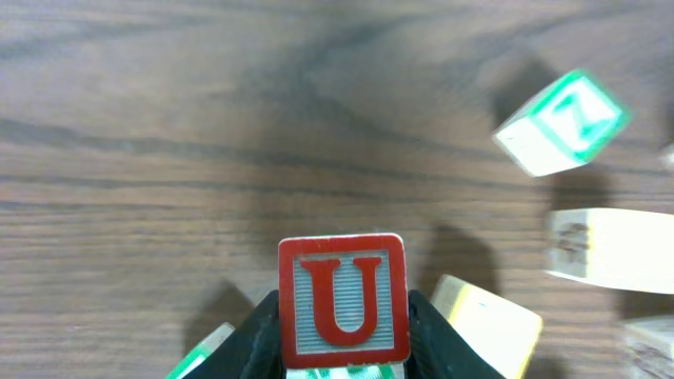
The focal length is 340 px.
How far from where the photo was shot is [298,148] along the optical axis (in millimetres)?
167

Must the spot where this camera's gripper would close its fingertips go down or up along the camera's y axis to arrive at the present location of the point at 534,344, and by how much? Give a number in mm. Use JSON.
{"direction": "down", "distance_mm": 37}

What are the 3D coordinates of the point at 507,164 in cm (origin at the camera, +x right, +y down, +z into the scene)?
(8.1, -1.2, 16.5)

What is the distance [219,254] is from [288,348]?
9.6cm

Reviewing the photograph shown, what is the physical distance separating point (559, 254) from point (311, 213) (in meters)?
0.11

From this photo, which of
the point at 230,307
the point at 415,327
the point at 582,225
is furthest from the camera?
the point at 230,307

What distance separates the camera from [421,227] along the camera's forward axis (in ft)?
0.53

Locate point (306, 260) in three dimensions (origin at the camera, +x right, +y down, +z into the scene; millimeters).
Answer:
(-8, 17, 80)

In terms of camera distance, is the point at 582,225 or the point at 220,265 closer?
the point at 582,225

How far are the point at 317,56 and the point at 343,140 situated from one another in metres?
0.05

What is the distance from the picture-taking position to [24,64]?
0.17 m

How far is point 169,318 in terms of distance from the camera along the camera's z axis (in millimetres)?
159

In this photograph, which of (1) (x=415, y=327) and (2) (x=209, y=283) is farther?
(2) (x=209, y=283)

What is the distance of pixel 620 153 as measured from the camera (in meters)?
0.17

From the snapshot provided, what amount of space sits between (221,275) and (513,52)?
0.18 m

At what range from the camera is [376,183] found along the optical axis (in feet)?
0.54

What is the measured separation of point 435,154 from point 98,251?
169 mm

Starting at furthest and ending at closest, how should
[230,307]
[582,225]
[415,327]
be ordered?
1. [230,307]
2. [582,225]
3. [415,327]

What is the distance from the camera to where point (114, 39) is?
0.573 feet

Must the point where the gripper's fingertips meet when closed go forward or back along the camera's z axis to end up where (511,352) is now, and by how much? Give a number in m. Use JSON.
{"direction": "forward", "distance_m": 0.031}

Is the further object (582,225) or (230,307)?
(230,307)

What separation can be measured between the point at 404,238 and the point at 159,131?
0.13 metres

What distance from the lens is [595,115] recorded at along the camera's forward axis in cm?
13.7

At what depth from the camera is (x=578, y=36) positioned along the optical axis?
17.2 cm

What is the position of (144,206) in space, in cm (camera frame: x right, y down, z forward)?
(-9.4, 0.8, 16.5)

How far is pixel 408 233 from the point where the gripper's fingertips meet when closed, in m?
0.08

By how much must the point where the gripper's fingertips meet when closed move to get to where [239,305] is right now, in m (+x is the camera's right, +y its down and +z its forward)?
(-0.046, 0.020, 0.064)
